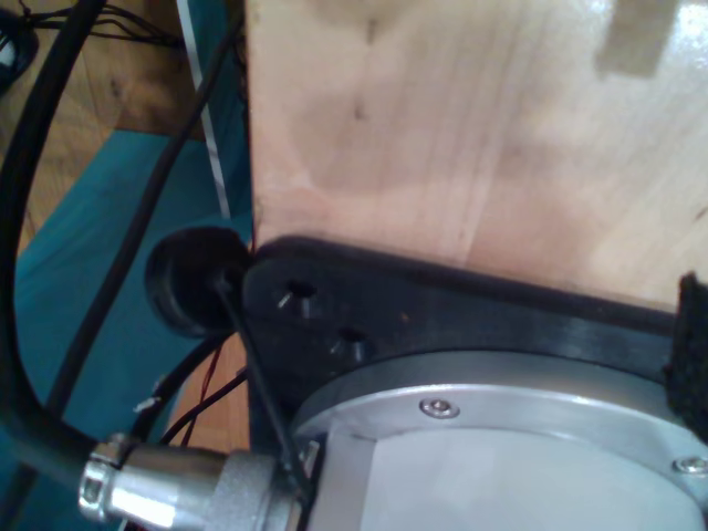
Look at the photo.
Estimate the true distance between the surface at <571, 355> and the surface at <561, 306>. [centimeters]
1.3 cm
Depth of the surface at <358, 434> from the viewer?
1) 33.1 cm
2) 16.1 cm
2
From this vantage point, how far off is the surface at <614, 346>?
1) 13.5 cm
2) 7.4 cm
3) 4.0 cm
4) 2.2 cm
1
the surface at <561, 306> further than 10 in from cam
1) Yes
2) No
2
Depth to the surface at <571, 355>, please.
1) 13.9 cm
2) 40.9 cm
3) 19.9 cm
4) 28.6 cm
1
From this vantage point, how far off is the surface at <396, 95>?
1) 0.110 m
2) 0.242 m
1
